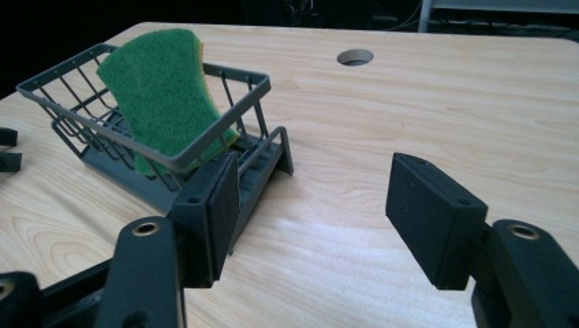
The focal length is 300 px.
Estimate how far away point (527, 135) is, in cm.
26.2
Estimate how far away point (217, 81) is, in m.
0.43
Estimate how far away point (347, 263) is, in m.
0.21
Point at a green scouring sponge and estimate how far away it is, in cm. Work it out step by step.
Pixel: (152, 74)
Opposite edges: (123, 114), (203, 70)
Apparent size = sqrt((203 - 123)**2 + (114 - 70)**2) = 91 px
True size ~ 6.5 cm
Distance from the camera = focal length * true size / apparent size = 300 * 6.5 / 91 = 21.4 cm
